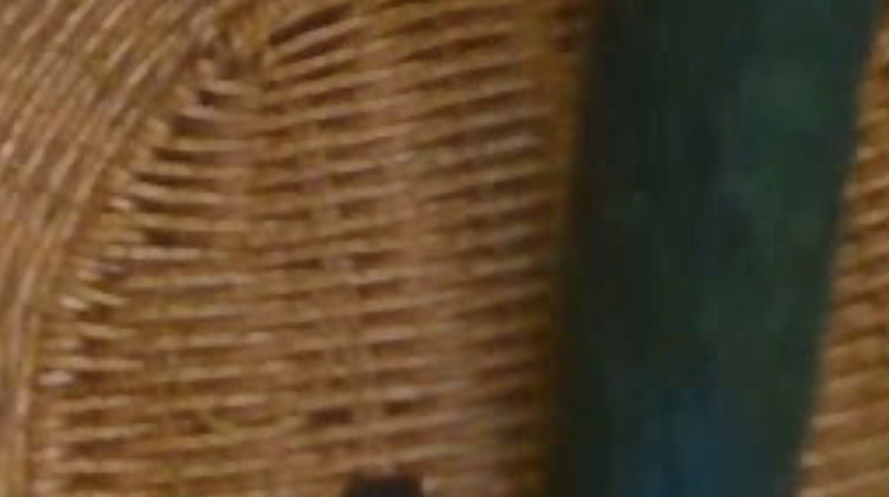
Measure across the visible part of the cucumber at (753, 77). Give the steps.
True size ≈ 3.6 cm
Edge pixels: (590, 52), (860, 94)
Size in the image = sqrt((860 - 590)^2 + (94 - 52)^2) = 273 px
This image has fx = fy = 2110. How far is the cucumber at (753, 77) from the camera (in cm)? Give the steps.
Distance = focal length * true size / size in the image = 2110 * 3.6 / 273 = 27.8 cm
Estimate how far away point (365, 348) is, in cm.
34.8
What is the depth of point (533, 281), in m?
0.345
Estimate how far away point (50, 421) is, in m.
0.353
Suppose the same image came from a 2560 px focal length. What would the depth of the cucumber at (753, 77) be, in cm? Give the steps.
Distance = focal length * true size / size in the image = 2560 * 3.6 / 273 = 33.8 cm
